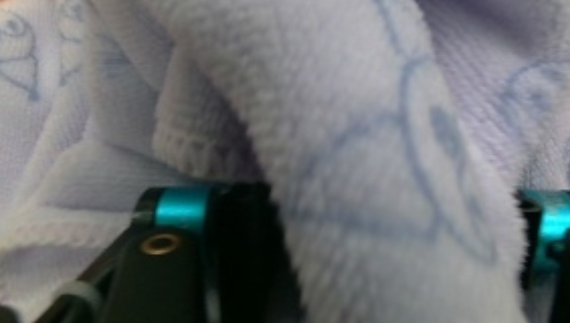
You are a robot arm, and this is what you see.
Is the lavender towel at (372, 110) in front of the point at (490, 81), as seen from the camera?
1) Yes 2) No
1) Yes

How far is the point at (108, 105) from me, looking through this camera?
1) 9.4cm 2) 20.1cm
1) 9.4cm

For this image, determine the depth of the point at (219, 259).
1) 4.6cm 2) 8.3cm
2) 8.3cm

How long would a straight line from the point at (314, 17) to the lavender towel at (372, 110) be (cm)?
1.6cm

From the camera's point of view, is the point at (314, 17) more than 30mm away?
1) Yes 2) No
1) Yes

